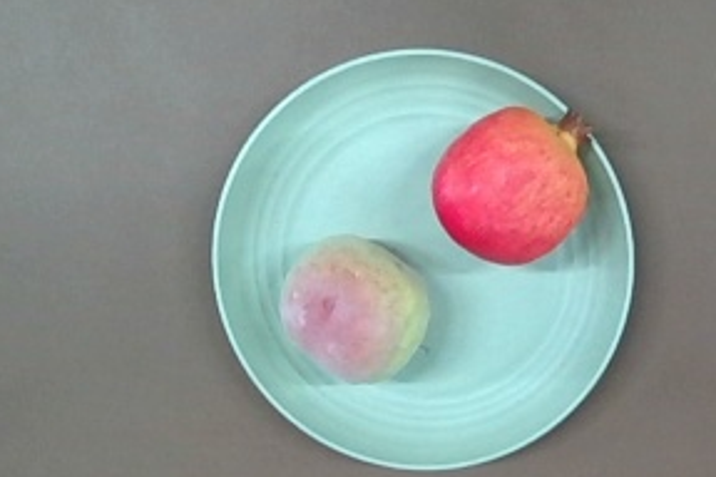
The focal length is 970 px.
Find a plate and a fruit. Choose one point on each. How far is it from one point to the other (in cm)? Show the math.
Plate: at (510, 356), depth ≈ 54.2 cm
Fruit: at (510, 182), depth ≈ 45.6 cm
Offset in the image plane ≈ 8.3 cm
Depth offset = 54.2 − 45.6 = 8.6 cm
Total distance = √(offset in the image plane² + depth offset²) = √(8.3² + 8.6²) = 12.0 cm
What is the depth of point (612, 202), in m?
0.516
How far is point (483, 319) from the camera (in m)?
0.540
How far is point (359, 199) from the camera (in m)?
0.532
